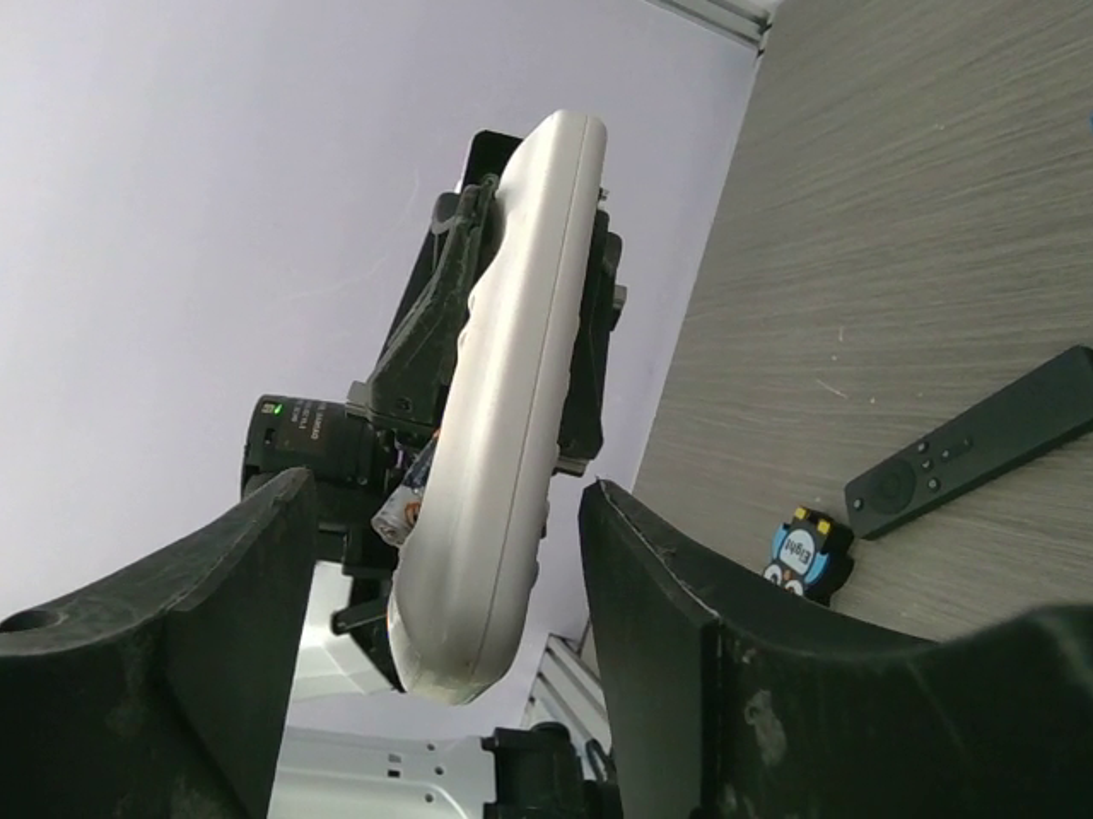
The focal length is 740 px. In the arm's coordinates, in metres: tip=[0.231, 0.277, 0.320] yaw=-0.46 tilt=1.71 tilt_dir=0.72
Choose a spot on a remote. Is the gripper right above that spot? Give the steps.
Remote: at (502, 393)
Going straight down, the gripper lands: right of the picture
Error right in the picture ≈ 0.028 m (as if seen from straight overhead; perspective puts the point's pixel left of the landing spot)
Error up in the picture ≈ -0.007 m
Picture right, in the arm's axes = (cos(yaw), sin(yaw)) = (cos(-0.46), sin(-0.46)) = (0.896, -0.444)
Picture up, in the arm's axes = (-sin(yaw), cos(yaw)) = (0.444, 0.896)
Move = error right × picture right + error up × picture up = 0.028 × (0.896, -0.444) + (-0.007) × (0.444, 0.896) = (0.022, -0.019) m
Target = tip + move = (0.231, 0.277) + (0.022, -0.019) = (0.253, 0.258) m
Distance to move = √(0.022² + (-0.019)²) = 0.029 m
Lined up (within 0.02 m)? 0.029 ≥ 0.02, so no
